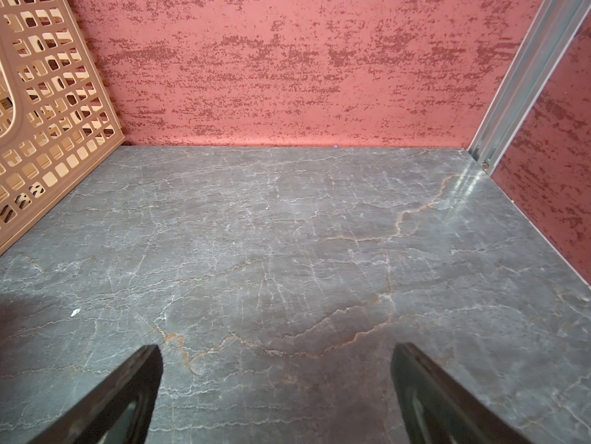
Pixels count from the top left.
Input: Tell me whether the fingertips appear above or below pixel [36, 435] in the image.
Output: Above
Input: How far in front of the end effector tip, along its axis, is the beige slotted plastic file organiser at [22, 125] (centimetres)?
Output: 22.9 centimetres
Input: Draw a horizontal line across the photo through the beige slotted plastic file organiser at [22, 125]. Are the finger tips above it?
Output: No
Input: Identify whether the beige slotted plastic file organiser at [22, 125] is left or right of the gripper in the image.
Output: Left
